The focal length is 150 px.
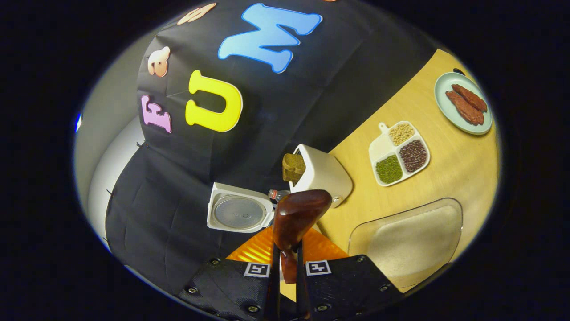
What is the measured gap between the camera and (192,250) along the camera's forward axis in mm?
634

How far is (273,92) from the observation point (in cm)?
47.8

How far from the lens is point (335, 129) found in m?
0.57

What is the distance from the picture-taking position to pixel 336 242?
0.37 m

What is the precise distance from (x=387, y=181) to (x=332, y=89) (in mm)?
397

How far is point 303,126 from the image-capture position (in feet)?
1.91

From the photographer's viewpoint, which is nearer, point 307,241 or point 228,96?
point 307,241

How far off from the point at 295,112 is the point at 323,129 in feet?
0.48

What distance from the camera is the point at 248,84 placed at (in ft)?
1.49

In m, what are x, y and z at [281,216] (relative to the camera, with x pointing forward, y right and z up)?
(0.073, -0.002, -0.032)

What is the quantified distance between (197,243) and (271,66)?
1178 mm

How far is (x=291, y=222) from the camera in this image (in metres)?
0.07

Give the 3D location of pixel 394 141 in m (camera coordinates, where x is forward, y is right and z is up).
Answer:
(0.303, 0.295, 0.071)

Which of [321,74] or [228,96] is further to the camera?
[228,96]

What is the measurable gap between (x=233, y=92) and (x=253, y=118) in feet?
0.52

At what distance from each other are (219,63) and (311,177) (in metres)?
0.57

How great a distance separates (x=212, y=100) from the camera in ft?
1.64

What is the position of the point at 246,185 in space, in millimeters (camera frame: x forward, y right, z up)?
(894, -259, -155)

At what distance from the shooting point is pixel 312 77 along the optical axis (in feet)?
1.36

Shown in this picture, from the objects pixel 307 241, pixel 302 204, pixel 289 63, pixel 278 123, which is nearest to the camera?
pixel 302 204

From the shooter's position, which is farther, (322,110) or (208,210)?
(322,110)

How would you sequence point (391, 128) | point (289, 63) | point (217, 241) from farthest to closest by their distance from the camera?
1. point (217, 241)
2. point (289, 63)
3. point (391, 128)

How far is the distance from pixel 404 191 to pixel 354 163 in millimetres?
224
